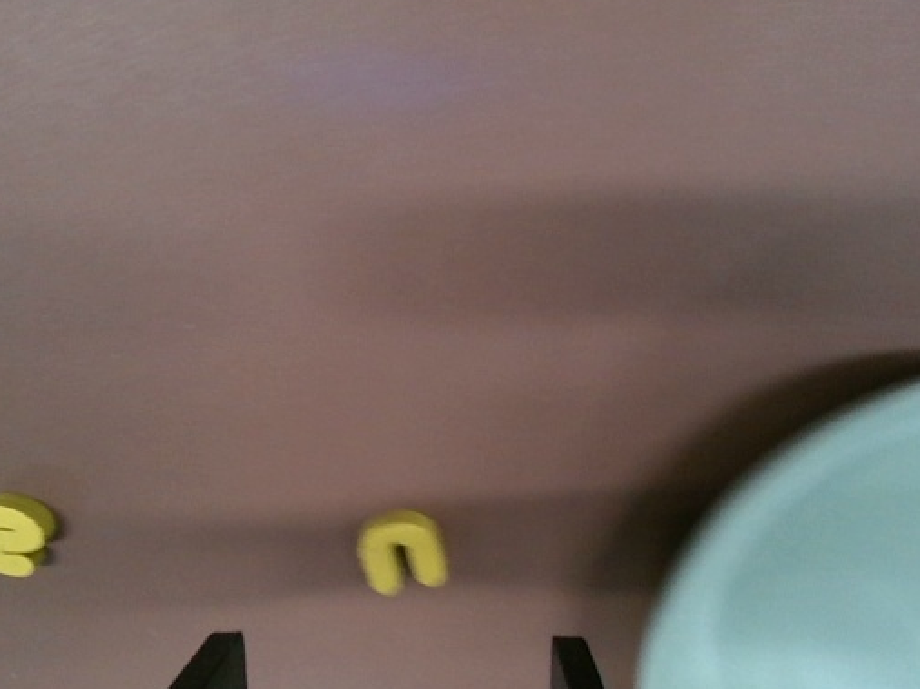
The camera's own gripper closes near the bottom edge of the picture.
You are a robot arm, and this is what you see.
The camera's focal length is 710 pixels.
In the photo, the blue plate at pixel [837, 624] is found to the right of the gripper.
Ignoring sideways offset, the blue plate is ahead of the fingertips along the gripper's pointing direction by 6.2 cm.
